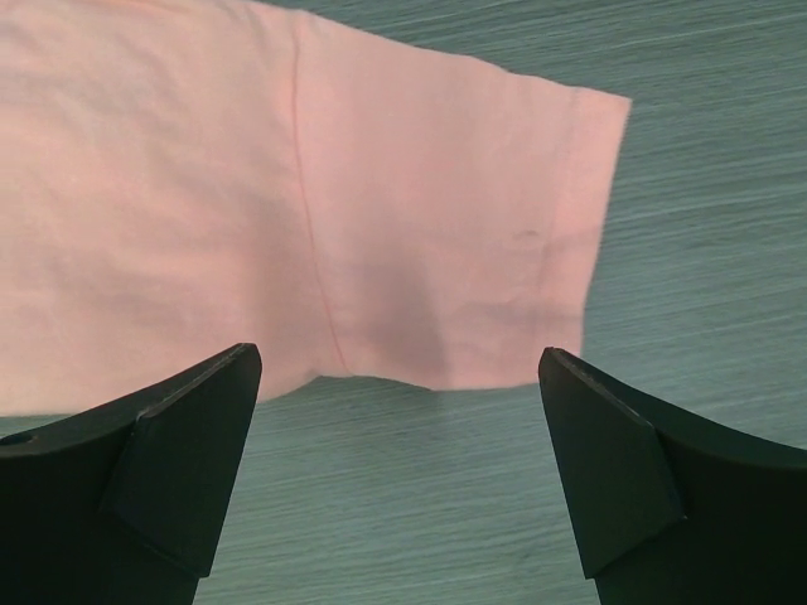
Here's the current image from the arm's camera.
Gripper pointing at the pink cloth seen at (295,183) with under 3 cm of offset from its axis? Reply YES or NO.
NO
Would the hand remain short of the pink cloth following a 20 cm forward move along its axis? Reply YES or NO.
NO
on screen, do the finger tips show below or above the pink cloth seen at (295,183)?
below
